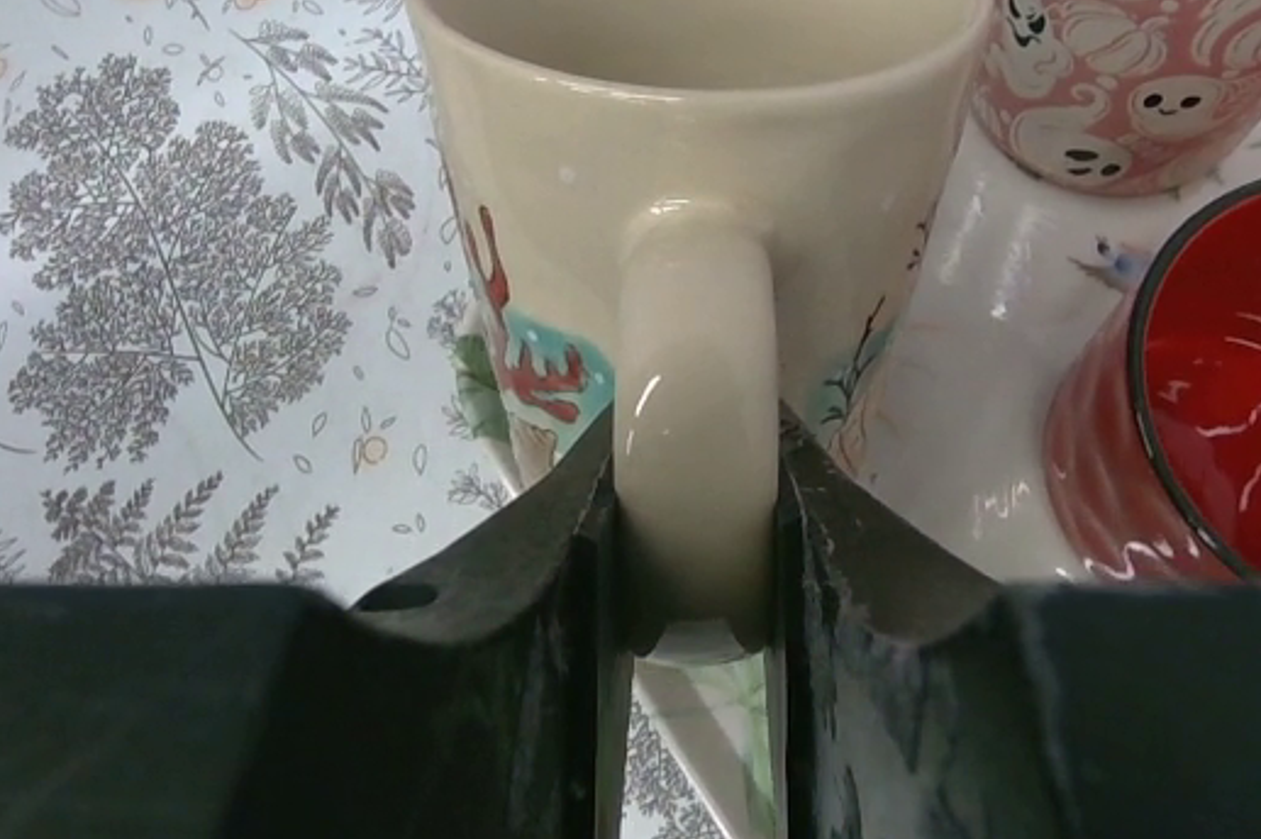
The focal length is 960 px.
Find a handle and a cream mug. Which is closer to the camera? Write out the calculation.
Handle: pixel (698, 298), depth ≈ 11.3 cm
Cream mug: pixel (589, 49), depth ≈ 18.9 cm
Depths: 11.3 < 18.9
Answer: handle
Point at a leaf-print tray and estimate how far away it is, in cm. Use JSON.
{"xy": [1028, 267], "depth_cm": 27.2}
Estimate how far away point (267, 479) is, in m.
0.275
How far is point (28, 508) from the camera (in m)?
0.277
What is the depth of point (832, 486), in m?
0.104
